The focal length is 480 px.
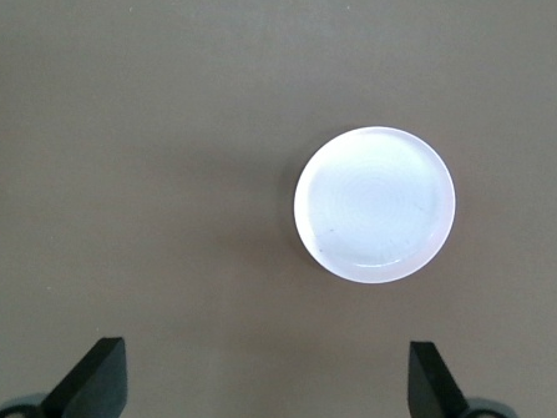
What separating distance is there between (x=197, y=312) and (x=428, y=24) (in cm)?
43.8

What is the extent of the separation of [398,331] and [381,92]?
0.295 meters

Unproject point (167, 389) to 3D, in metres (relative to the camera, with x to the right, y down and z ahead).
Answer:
(-0.142, 0.232, 0.645)

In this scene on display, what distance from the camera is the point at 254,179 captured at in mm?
571

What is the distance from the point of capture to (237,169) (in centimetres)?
56.9

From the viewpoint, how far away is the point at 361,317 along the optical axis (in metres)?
0.606

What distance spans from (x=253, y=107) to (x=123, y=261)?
9.70 inches

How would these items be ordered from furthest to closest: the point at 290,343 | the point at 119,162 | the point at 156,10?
the point at 290,343 > the point at 119,162 > the point at 156,10

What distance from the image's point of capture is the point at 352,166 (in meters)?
0.556

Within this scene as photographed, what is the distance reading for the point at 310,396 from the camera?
0.636 m

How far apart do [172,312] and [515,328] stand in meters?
0.429

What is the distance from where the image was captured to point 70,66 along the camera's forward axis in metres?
0.550

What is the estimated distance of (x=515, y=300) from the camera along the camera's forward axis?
1.931 feet

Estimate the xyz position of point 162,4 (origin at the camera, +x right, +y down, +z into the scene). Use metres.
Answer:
(-0.129, -0.227, 0.527)

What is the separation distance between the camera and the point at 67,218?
23.45 inches

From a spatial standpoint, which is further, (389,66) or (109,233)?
(109,233)

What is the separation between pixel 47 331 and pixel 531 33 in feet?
2.242

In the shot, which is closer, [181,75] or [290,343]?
[181,75]

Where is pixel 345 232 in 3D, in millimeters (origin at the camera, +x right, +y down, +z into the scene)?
(81, 28, 578)

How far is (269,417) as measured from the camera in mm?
646

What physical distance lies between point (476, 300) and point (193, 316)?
0.352m

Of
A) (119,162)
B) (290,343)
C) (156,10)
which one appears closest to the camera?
(156,10)
